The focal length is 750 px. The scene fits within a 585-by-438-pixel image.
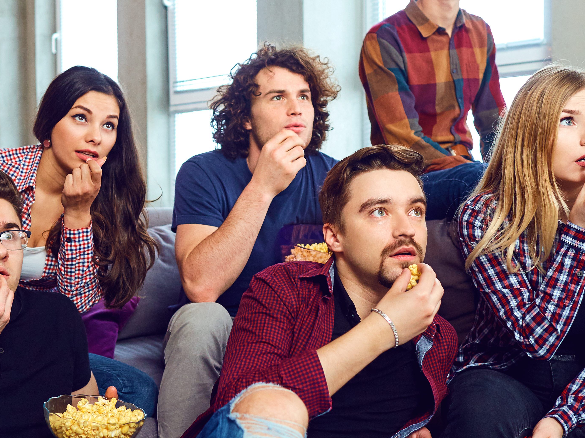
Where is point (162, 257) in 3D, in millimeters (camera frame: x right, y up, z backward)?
(-467, -139, -2664)

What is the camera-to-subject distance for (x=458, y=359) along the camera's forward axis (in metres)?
1.77

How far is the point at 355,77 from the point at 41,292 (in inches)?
114

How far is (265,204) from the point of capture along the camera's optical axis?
75.3 inches

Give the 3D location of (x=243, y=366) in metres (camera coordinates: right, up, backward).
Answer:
(-0.09, -0.26, -1.34)

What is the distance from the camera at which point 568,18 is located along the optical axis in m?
3.08

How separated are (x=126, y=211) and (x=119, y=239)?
103mm

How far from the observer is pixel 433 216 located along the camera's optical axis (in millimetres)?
2189

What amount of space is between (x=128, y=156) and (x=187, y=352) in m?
0.73

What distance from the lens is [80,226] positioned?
199 centimetres

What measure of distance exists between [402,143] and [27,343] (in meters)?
1.40

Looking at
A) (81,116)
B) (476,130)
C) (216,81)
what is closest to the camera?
(81,116)

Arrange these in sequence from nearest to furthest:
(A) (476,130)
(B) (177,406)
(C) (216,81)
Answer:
(B) (177,406) → (A) (476,130) → (C) (216,81)

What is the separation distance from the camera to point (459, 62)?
2.64 meters

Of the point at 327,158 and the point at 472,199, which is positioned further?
the point at 327,158

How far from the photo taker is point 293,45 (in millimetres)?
2376

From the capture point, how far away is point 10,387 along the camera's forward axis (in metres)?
1.37

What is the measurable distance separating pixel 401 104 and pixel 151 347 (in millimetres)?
1128

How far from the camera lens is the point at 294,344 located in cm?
143

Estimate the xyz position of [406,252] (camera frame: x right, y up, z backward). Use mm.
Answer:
(214, -64, -1464)

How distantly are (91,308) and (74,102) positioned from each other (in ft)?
1.93

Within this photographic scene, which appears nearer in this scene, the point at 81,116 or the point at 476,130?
the point at 81,116
